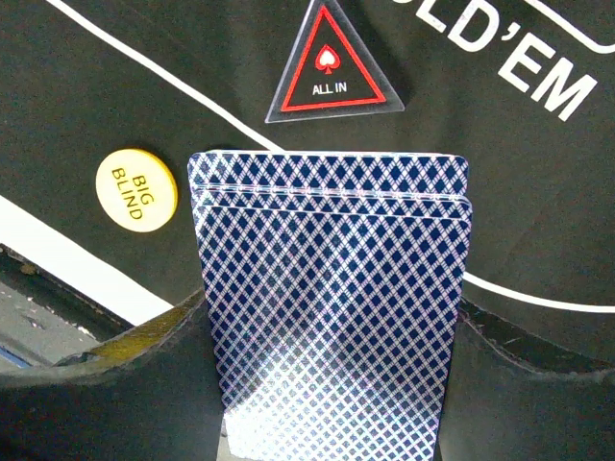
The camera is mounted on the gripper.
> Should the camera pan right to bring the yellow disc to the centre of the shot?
no
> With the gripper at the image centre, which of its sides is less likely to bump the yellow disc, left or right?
right
